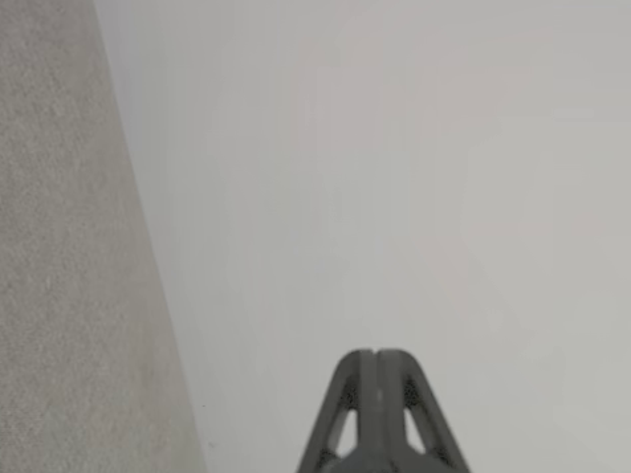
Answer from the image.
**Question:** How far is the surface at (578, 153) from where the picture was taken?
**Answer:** 55.1 centimeters

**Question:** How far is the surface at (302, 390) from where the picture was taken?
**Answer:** 75.0 centimeters

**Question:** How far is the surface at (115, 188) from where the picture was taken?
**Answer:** 39.0 centimeters

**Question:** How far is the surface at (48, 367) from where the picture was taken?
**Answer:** 28.9 centimeters

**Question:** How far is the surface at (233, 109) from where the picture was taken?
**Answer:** 58.5 centimeters

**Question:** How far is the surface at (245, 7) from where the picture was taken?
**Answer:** 54.1 centimeters

